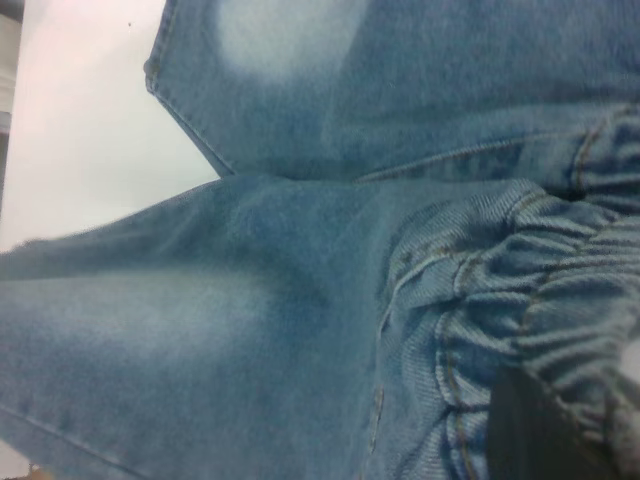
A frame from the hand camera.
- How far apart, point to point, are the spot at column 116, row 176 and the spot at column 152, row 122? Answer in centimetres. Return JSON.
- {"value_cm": 8.1}
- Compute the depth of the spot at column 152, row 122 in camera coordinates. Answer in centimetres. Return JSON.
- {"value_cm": 56.0}
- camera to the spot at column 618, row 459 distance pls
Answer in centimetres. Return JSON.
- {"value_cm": 10.3}
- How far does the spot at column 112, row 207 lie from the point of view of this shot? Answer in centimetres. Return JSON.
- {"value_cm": 60.9}
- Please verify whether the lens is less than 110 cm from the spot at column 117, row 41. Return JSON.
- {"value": true}
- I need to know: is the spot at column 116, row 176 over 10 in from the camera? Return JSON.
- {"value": true}
